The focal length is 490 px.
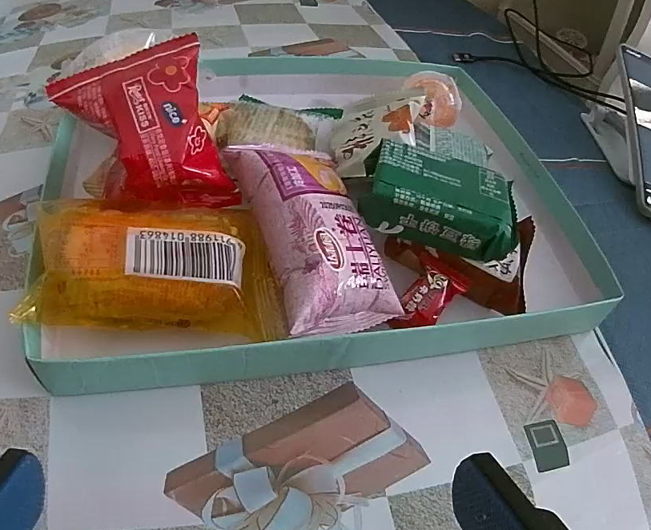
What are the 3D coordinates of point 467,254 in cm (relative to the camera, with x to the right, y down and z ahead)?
(6.9, -0.6, 23.3)

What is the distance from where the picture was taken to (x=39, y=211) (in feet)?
0.641

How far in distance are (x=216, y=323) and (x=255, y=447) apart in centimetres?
5.4

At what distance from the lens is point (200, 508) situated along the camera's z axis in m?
0.164

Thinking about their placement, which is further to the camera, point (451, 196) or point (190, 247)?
point (451, 196)

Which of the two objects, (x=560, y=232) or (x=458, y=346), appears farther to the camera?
(x=560, y=232)

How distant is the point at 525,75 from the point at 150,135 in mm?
428

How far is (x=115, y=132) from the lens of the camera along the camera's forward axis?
19.2 cm

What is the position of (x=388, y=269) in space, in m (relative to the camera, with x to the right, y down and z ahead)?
(0.033, 0.002, 0.256)

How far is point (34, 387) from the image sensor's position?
0.183m

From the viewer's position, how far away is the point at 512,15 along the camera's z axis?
0.597m

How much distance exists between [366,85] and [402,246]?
0.181 meters

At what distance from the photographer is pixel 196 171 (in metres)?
0.210

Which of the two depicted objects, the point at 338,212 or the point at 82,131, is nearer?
the point at 338,212

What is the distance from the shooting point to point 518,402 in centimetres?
21.8

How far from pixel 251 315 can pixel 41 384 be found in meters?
0.094

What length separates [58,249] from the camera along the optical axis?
0.577ft

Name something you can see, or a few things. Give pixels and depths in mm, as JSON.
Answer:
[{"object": "tray", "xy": [315, 361], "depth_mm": 204}]
